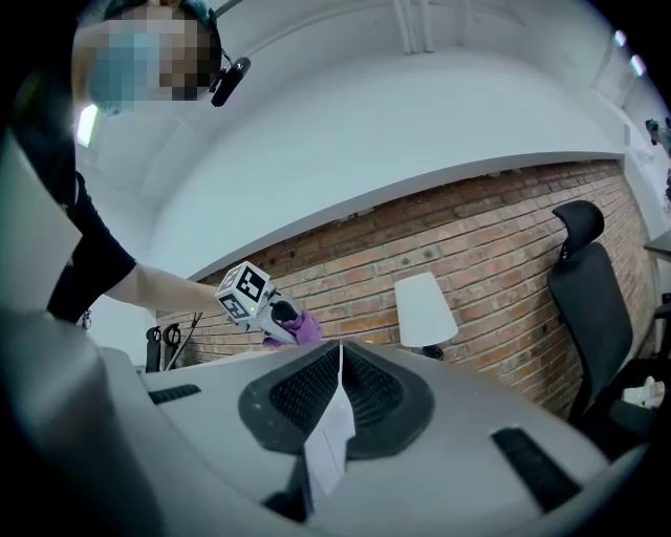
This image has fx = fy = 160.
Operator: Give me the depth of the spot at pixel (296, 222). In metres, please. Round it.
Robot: It's 0.57 m away.
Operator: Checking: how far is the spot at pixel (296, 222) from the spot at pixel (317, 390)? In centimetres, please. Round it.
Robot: Around 56 cm, point to point.
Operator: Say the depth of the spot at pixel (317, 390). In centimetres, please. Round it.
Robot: Depth: 7 cm.
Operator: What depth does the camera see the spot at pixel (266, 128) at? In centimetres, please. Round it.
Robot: Looks like 82 cm.
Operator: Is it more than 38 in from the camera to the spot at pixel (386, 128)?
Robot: no
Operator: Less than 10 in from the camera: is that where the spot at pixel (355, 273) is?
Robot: no
